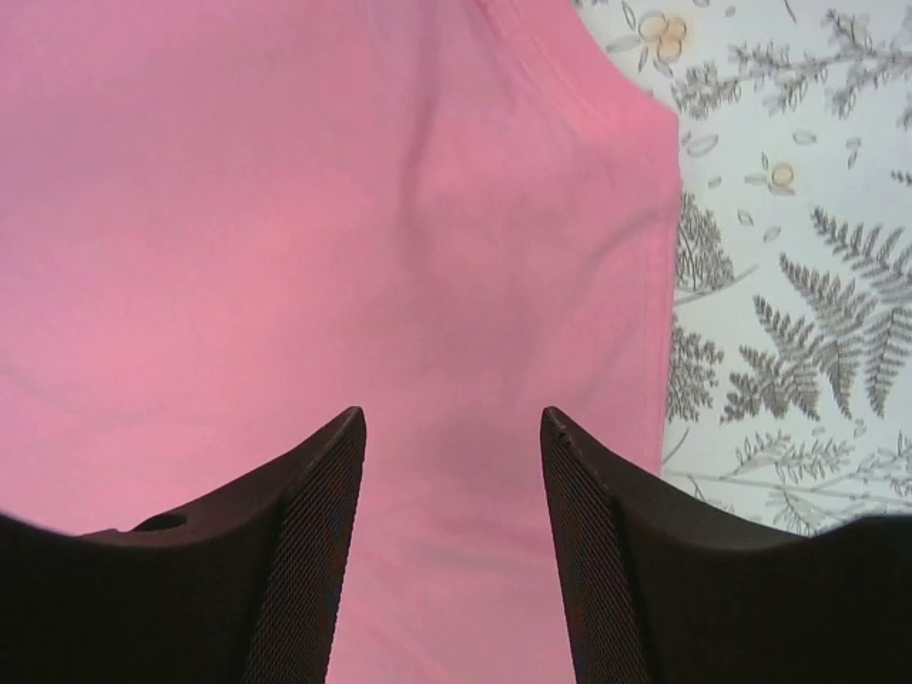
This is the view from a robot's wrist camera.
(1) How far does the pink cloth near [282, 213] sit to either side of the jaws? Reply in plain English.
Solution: Centering the tool tip on the pink cloth calls for a sideways translation of 2.6 in to the left.
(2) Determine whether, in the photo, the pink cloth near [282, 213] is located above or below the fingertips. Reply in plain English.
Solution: The pink cloth near [282, 213] appears above the fingertips in the photo.
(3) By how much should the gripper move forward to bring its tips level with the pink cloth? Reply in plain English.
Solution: The remaining forward travel before the fingers are even with the pink cloth is 3.9 in.
